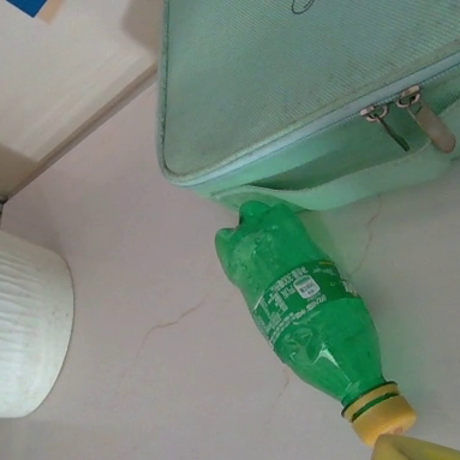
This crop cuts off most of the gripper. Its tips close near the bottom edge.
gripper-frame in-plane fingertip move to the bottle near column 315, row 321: 7 centimeters to the right / 6 centimeters down
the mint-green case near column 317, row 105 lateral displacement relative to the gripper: 7 centimeters to the right
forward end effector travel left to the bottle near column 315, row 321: 15 centimeters
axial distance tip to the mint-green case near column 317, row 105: 19 centimeters
